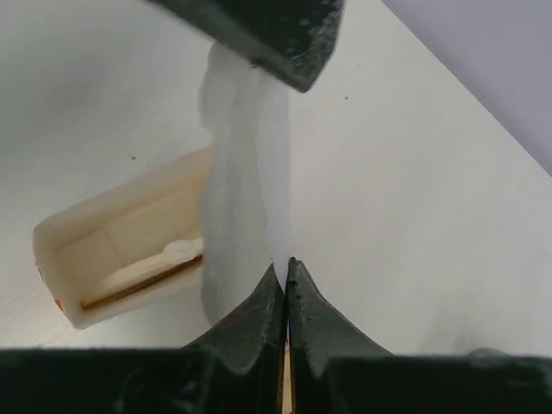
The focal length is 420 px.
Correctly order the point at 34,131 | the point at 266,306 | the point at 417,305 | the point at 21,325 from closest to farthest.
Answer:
the point at 266,306
the point at 21,325
the point at 34,131
the point at 417,305

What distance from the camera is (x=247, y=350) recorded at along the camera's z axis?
0.237 feet

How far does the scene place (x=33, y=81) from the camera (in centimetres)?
35.2

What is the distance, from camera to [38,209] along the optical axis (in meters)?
0.333

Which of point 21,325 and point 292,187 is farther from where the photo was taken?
point 292,187

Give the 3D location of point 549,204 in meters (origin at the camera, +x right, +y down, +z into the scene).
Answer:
(0.374, -0.004, 0.545)

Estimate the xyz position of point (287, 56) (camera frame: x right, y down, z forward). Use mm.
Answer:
(2, -28, 78)

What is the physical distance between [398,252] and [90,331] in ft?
0.993

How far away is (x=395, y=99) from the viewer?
48.7 cm

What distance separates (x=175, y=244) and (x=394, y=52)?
38.4 cm

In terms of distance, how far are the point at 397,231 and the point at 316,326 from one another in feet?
1.254

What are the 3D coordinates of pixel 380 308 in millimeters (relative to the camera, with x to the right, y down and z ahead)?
(107, 104, 420)

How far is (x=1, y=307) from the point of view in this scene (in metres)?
0.311

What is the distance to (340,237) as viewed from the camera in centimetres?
42.2

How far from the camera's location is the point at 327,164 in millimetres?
435

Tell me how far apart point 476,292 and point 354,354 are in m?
0.460

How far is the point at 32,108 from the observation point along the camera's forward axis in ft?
1.140

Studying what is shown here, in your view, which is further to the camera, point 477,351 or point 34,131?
point 477,351

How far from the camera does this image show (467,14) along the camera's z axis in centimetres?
47.7

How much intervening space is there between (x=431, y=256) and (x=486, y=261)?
0.276ft

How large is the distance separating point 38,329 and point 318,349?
1.025 ft

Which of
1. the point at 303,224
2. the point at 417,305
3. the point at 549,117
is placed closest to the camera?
the point at 303,224

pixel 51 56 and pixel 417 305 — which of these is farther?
pixel 417 305
